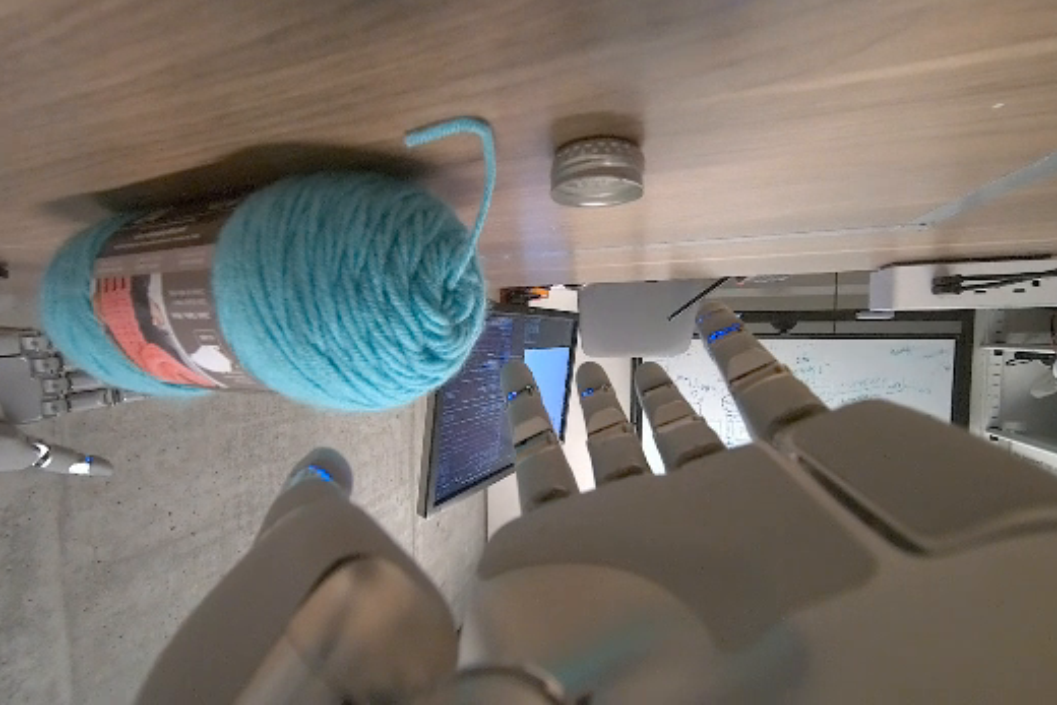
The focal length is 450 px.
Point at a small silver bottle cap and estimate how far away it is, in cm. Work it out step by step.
Position in the image: (600, 171)
Edge pixels: (551, 171), (643, 171)
Apparent span = 643 − 551 = 92 px
Actual span ≈ 3.5 cm
Distance from the camera = focal length × actual span ÷ apparent span = 450 × 3.5 ÷ 92 = 17.1 cm
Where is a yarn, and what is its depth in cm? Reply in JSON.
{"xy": [346, 291], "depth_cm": 16.7}
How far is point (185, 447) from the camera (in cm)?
108.1
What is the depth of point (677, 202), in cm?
25.6
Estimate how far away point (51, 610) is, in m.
0.855
